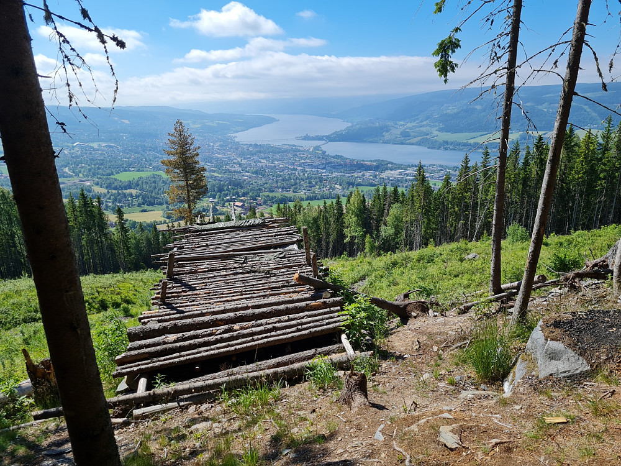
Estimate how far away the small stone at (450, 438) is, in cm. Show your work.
Edge pixels: (452, 424), (452, 449)
Actual size ≈ 28.4 cm
Size in pixels = 449 - 424 = 25 px
Focal length ≈ 330 px
Depth = focal length * actual size / size in pixels = 330 * 28.4 / 25 = 374.9 cm
